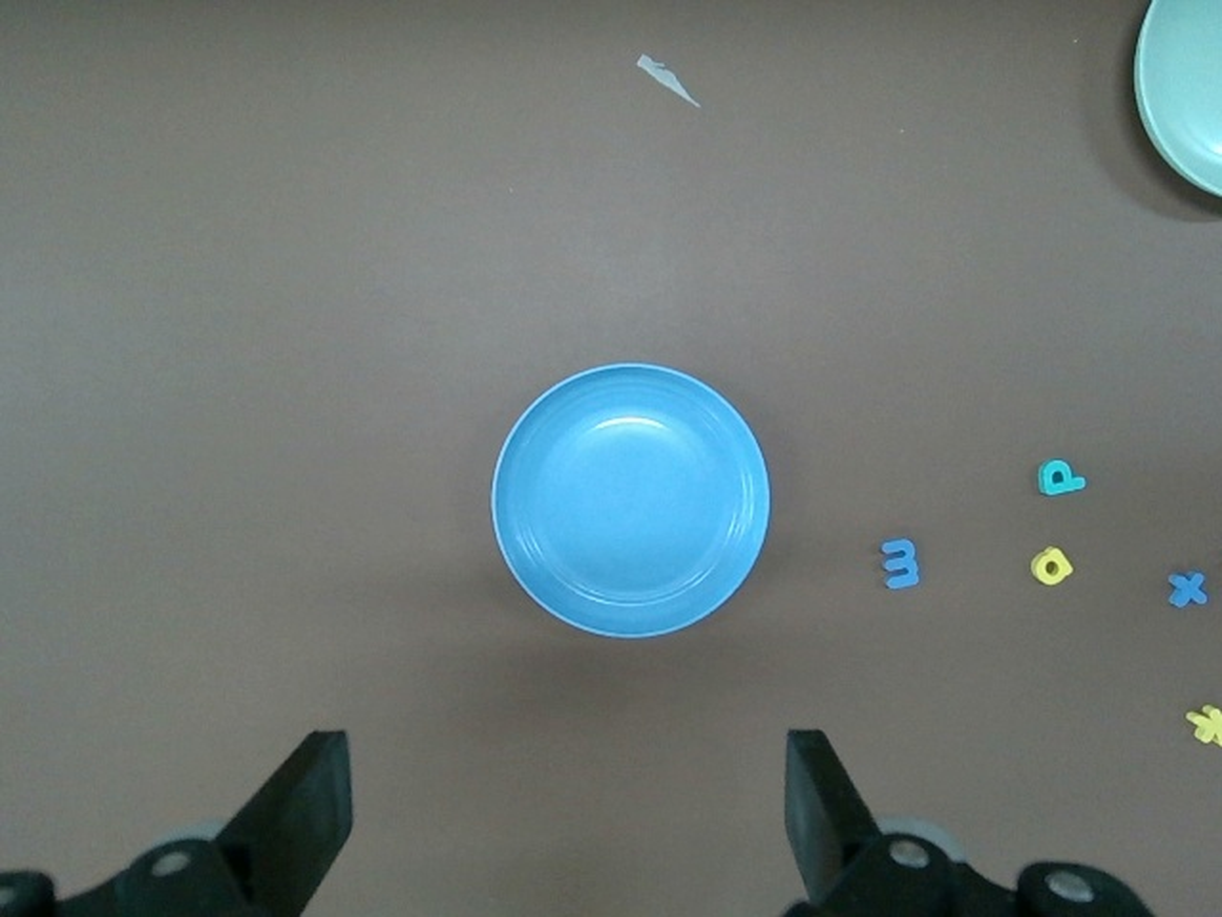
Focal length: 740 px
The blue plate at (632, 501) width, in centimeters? 20.0
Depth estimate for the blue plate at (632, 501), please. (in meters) 0.551
